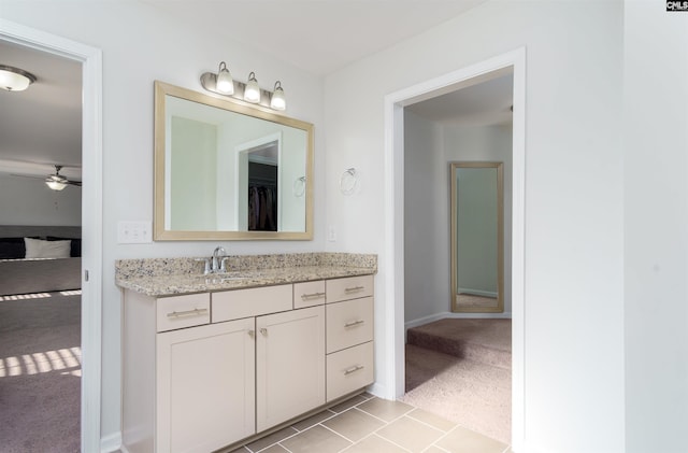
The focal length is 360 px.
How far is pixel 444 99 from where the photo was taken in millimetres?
3561

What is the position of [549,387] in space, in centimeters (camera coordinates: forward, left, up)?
(176, -101, -79)

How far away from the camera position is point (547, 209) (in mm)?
1780

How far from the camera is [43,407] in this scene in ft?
7.38

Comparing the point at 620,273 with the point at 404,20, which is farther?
the point at 404,20

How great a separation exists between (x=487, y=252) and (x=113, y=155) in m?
4.07

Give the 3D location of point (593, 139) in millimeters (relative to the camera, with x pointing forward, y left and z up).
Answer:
(1642, -1140, 397)

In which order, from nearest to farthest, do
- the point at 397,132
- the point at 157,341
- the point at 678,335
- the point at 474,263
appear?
the point at 678,335 < the point at 157,341 < the point at 397,132 < the point at 474,263

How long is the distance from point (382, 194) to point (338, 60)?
108cm

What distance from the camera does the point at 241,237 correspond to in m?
2.43

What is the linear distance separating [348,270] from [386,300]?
0.35 m

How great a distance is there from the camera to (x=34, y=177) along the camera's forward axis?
654 cm

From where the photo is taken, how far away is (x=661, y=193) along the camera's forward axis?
23.3 inches

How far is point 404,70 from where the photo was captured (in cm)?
243

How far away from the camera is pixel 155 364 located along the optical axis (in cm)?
155

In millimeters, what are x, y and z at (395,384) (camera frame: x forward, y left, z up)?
(2469, -350, -1084)

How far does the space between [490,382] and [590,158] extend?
1.84 meters

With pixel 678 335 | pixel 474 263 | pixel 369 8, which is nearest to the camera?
pixel 678 335

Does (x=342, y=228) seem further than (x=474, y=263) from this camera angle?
No

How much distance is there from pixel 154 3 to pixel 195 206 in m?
1.15

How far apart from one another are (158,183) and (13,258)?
5.36m

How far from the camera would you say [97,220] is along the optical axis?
1.83m

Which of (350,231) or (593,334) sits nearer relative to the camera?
(593,334)
